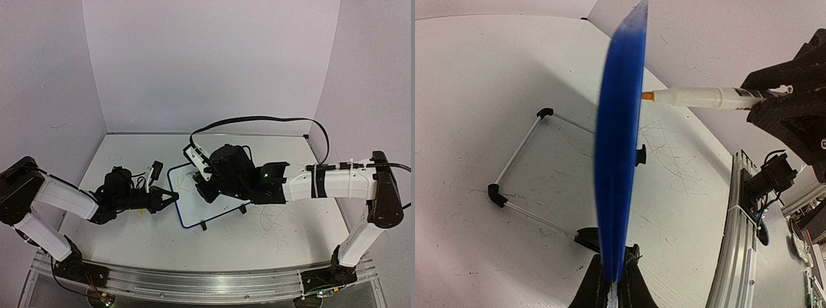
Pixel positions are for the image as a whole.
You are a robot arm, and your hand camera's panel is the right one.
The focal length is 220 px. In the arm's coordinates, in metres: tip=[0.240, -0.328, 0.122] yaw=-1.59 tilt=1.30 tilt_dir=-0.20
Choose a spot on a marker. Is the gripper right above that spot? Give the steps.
Marker: pixel (698, 97)
Going straight down, the gripper lands at: (544, 289)
Error right in the image ≈ -0.003 m
Error up in the image ≈ 0.044 m
Image right, in the arm's axes = (cos(yaw), sin(yaw)) = (cos(-1.59), sin(-1.59)) = (-0.019, -1.000)
Image up, in the arm's axes = (-sin(yaw), cos(yaw)) = (1.000, -0.019)
Move = error right × image right + error up × image up = -0.003 × (-0.019, -1.000) + 0.044 × (1.000, -0.019) = (0.044, 0.002) m
Goal = tip + move = (0.240, -0.328) + (0.044, 0.002) = (0.284, -0.326) m
Length of the move = √(0.044² + 0.002²) = 0.044 m
Lined up (within 0.02 m)? 0.044 ≥ 0.02, so no
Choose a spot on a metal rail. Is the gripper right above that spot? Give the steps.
Metal rail: pixel (736, 244)
Going straight down, the gripper lands at: (544, 289)
Error right in the image ≈ 0.343 m
Error up in the image ≈ 0.097 m
Image right, in the arm's axes = (cos(yaw), sin(yaw)) = (cos(-1.59), sin(-1.59)) = (-0.019, -1.000)
Image up, in the arm's axes = (-sin(yaw), cos(yaw)) = (1.000, -0.019)
Move = error right × image right + error up × image up = 0.343 × (-0.019, -1.000) + 0.097 × (1.000, -0.019) = (0.090, -0.345) m
Goal = tip + move = (0.240, -0.328) + (0.090, -0.345) = (0.330, -0.673) m
Length of the move = √(0.090² + (-0.345)²) = 0.357 m
Lined up (within 0.02 m)? 0.357 ≥ 0.02, so no
